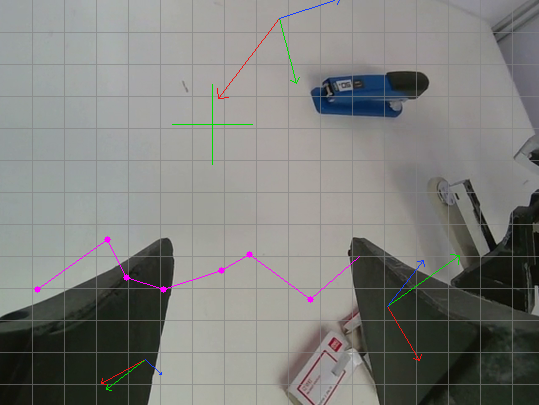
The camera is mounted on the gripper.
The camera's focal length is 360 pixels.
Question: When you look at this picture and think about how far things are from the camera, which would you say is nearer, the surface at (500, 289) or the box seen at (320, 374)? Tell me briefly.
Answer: The box seen at (320, 374) is closest.

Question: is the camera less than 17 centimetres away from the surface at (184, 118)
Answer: No

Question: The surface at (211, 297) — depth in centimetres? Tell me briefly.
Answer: 29.5 centimetres, roughly.

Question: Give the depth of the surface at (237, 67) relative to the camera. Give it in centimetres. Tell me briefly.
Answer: I'd estimate 39.2 centimetres.

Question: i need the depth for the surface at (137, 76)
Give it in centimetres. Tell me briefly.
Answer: It's 33.1 centimetres away.

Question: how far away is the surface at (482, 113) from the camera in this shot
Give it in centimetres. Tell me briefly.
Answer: The surface at (482, 113) sits about 63.0 centimetres away.

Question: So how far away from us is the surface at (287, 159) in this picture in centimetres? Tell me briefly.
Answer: Close to 38.2 centimetres.

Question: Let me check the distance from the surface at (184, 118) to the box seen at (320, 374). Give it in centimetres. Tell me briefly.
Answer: 25.5 centimetres or so.

